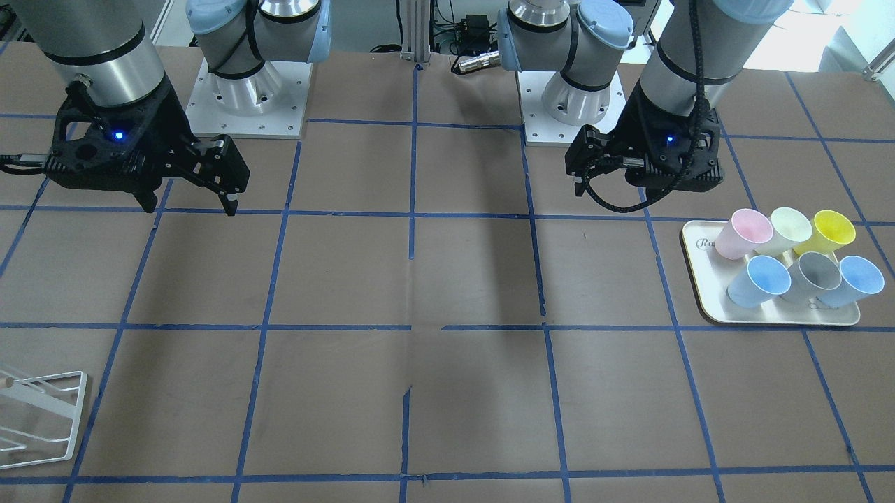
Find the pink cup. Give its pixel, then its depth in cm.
(747, 228), 93.4 cm
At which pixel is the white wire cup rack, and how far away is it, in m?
(39, 416), 0.744 m
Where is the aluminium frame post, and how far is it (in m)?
(416, 14), 1.090 m
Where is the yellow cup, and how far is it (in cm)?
(831, 230), 93.4 cm
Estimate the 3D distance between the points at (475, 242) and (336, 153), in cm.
36.0
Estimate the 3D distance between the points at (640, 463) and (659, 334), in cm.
22.7
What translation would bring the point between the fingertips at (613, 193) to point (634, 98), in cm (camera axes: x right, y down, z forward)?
-2.4, -7.9, -13.2
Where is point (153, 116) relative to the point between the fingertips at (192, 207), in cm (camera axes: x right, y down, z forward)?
3.9, -6.5, -13.9
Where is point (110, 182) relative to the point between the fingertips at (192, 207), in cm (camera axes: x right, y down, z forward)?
2.1, -0.3, -16.7
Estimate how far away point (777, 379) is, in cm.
83.7
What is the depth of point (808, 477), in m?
0.76
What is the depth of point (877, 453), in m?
0.78
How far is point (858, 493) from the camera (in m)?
0.75
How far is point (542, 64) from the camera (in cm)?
96.4
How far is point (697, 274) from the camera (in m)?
0.93
